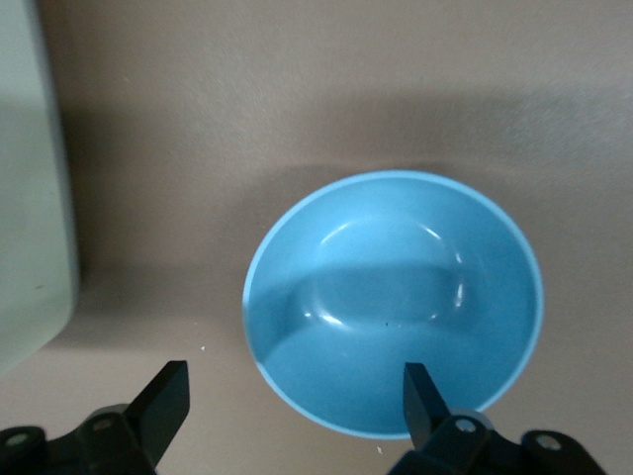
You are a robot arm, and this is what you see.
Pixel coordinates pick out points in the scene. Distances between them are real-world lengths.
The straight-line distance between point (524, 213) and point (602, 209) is 4 centimeters.
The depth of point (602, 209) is 20 centimeters.
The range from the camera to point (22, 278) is 17 centimeters.
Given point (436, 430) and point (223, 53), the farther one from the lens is point (223, 53).
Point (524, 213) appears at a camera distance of 20 centimeters.
